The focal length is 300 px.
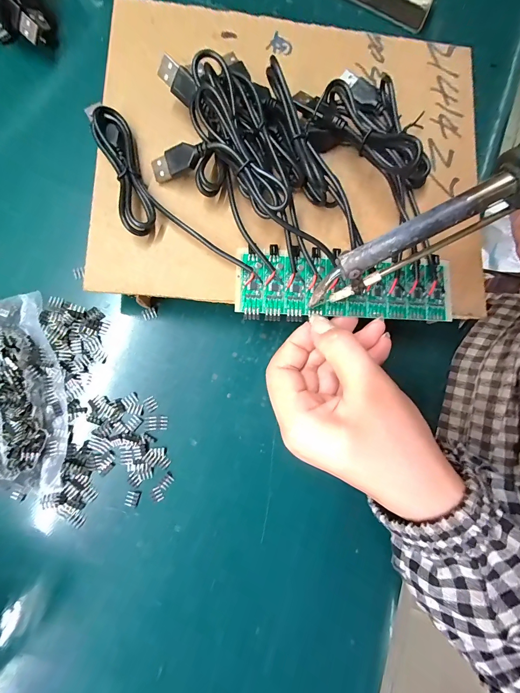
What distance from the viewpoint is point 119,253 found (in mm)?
187

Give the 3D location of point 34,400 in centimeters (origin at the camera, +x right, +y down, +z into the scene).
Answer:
(-14.6, 3.5, 19.6)

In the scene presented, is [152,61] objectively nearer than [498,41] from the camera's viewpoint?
Yes

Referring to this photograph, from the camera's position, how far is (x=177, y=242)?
0.627 ft

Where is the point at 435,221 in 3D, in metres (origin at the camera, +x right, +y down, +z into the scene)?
(0.085, -0.061, 0.147)

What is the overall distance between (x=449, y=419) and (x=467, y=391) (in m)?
0.031

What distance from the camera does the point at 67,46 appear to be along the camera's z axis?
0.234 meters

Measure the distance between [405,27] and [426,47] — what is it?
2.94 inches

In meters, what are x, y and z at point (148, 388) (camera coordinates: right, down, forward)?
(-0.078, 0.029, 0.212)

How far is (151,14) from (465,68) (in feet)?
0.754

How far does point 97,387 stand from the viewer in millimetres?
208

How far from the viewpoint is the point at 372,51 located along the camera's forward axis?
222 millimetres

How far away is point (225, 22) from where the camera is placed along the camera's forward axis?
0.211 meters

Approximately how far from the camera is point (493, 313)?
30.3cm

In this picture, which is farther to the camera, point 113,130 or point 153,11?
point 153,11

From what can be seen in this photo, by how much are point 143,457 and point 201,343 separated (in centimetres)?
8.6

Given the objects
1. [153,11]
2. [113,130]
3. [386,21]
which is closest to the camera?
[113,130]

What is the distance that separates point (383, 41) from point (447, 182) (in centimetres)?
11.6

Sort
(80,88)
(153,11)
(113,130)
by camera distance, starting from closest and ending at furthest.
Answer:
1. (113,130)
2. (153,11)
3. (80,88)

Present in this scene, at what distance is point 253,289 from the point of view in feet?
0.621

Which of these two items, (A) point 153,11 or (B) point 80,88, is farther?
(B) point 80,88

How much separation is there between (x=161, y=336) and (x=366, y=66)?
24.6cm

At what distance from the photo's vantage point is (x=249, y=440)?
21.3 cm
